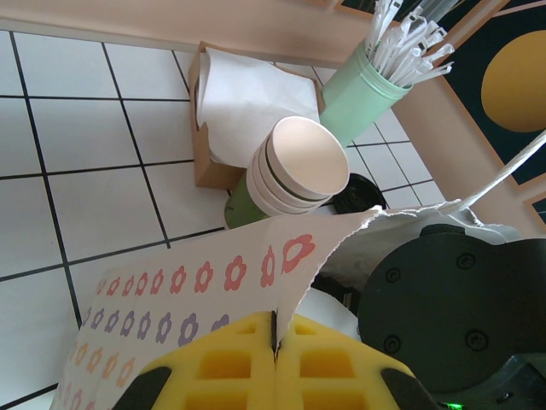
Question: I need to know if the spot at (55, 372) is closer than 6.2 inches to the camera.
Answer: no

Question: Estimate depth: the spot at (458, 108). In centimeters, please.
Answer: 72 centimeters

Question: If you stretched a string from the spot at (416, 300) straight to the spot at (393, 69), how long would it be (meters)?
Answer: 0.42 meters

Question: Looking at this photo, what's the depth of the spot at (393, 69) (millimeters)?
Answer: 459 millimeters

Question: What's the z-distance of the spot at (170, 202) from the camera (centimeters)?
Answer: 40 centimeters

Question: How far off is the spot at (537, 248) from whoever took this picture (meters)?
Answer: 0.10 meters

